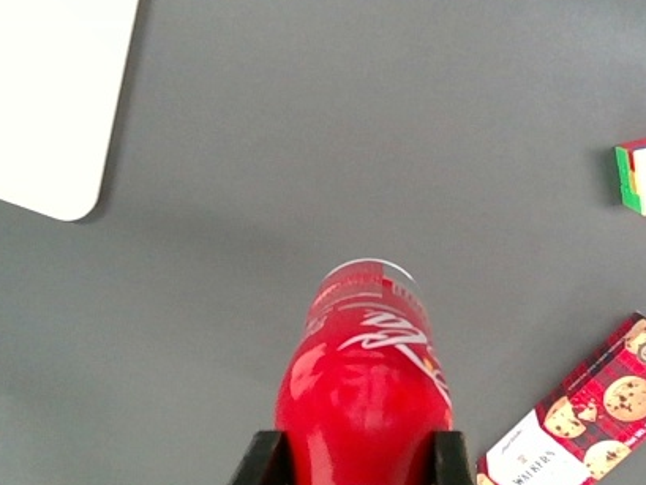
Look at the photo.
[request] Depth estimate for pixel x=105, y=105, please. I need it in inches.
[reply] 23.7 inches
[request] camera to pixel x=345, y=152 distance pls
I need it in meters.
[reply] 0.576 meters
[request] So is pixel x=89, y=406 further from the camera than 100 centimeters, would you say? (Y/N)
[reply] N
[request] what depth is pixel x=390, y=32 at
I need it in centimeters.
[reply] 54.3 centimeters
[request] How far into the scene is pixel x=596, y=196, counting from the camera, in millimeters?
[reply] 545 millimeters
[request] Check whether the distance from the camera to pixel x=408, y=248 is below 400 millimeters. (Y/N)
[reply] N
